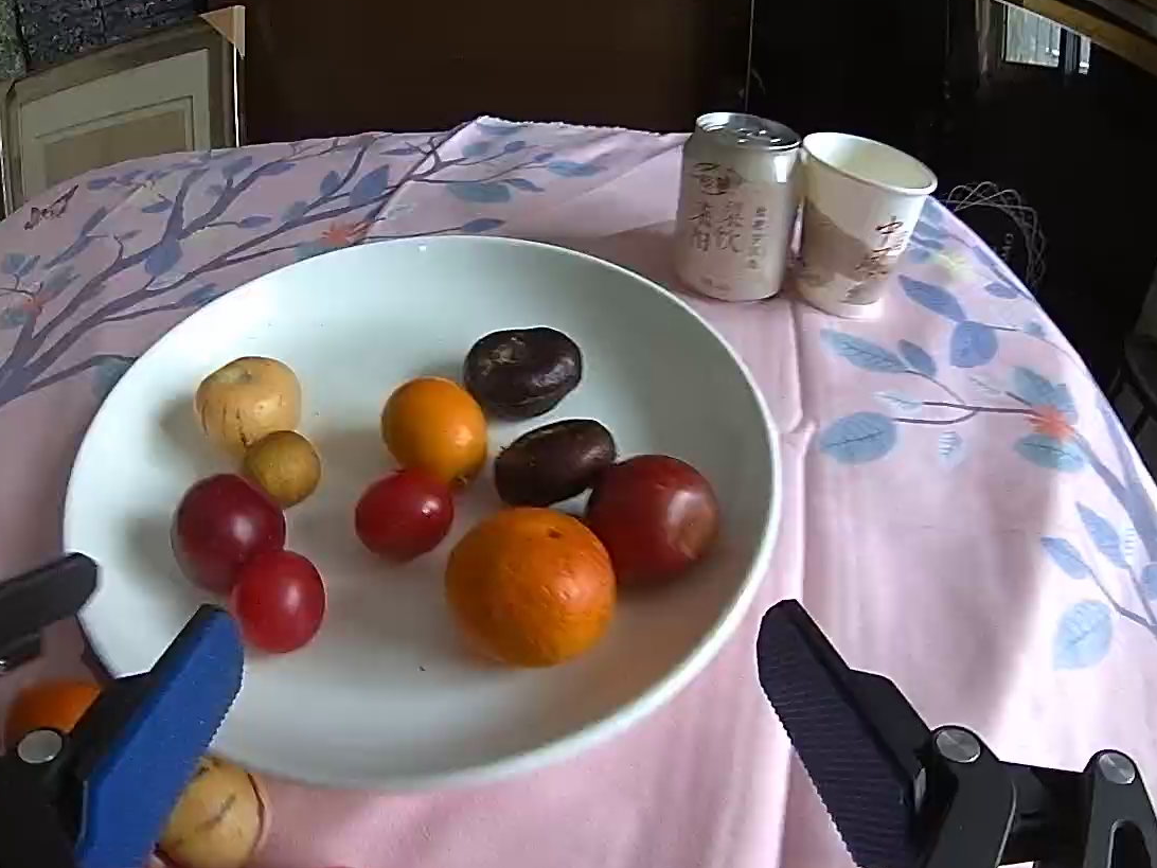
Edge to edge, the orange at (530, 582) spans 4.4 cm.
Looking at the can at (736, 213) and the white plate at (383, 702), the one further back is the can.
